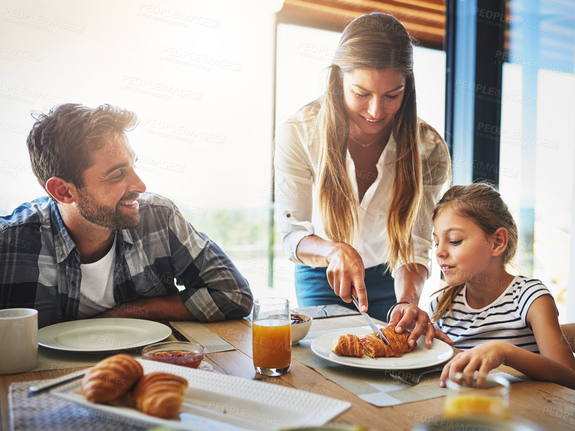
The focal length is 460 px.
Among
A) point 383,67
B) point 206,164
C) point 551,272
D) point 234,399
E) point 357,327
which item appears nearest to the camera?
point 234,399

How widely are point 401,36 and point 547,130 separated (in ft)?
5.32

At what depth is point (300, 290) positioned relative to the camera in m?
2.13

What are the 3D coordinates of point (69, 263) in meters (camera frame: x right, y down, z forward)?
(-0.69, 0.15, 1.44)

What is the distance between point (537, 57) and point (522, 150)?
589mm

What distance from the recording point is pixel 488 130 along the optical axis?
3.12 metres

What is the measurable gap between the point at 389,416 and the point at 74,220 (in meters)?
1.21

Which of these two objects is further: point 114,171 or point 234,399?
point 114,171

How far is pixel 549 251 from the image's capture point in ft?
9.39

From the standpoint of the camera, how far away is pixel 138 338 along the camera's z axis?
3.97ft

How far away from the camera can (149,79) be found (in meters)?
3.20

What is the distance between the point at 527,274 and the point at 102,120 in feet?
8.94

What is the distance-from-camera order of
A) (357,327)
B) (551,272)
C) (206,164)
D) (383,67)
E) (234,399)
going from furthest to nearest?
1. (206,164)
2. (551,272)
3. (383,67)
4. (357,327)
5. (234,399)

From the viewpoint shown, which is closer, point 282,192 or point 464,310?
point 464,310

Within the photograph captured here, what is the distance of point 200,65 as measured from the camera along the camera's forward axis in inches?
126

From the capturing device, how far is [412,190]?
6.26 ft

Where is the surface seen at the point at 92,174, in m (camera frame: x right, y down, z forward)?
(-0.68, -0.14, 1.60)

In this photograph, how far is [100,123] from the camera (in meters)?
1.61

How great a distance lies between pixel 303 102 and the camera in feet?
11.4

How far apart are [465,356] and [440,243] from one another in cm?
71

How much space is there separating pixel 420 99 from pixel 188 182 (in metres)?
1.86

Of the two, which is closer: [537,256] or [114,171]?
[114,171]

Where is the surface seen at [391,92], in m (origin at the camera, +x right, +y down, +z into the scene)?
(0.40, -0.47, 1.75)
